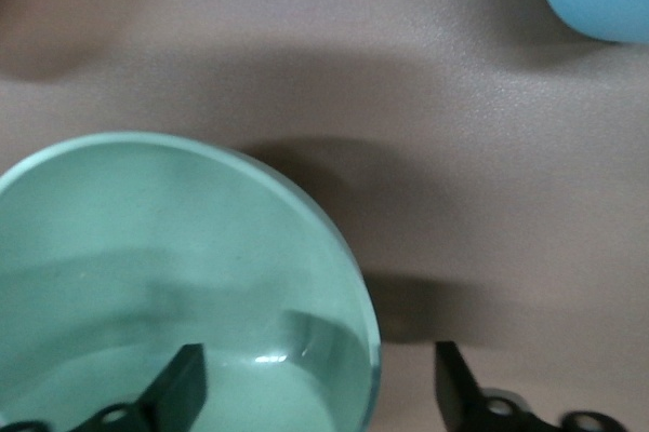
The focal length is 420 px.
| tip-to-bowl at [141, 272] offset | 7.6 cm left, 2.7 cm up, 1.4 cm forward |
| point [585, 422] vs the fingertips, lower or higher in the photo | lower |
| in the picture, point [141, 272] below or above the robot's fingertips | above |
